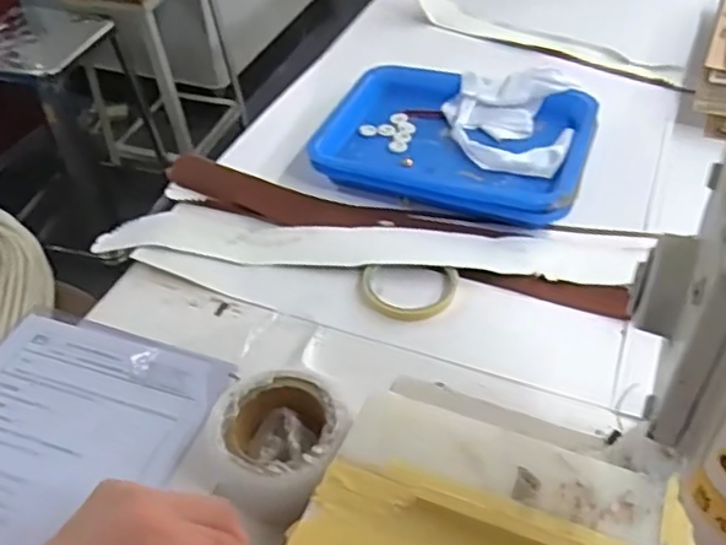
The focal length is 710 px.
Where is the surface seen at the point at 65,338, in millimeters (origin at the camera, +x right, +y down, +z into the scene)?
(-266, 59, 639)

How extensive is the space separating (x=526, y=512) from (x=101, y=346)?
0.391 m

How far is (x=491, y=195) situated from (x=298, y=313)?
23.3 cm

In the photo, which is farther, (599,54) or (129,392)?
(599,54)

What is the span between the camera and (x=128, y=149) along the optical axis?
184.9 cm

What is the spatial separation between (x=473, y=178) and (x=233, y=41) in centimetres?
138.3

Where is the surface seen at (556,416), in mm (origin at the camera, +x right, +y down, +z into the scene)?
(153, 114, 566)

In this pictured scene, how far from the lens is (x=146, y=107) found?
1.701 m

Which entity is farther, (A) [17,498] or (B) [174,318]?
(B) [174,318]

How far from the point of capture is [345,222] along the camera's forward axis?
0.730 meters

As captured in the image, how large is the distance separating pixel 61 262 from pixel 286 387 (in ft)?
4.806

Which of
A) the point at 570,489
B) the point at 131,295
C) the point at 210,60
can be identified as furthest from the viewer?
the point at 210,60

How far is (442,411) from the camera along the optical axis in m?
0.487

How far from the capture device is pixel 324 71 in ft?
3.071

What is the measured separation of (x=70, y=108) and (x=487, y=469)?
1.364 m

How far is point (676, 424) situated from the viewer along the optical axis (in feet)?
0.910

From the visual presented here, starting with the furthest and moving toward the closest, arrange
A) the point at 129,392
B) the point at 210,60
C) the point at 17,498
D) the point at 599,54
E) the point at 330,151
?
the point at 210,60 → the point at 599,54 → the point at 330,151 → the point at 129,392 → the point at 17,498

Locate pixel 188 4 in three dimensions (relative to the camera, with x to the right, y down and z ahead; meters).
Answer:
(-0.440, -0.674, 1.794)

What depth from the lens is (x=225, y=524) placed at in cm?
40.3

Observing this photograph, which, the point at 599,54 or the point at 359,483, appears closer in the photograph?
the point at 359,483

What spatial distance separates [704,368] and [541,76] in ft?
2.014

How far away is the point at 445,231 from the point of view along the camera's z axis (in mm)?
699

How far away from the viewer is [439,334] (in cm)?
63.3
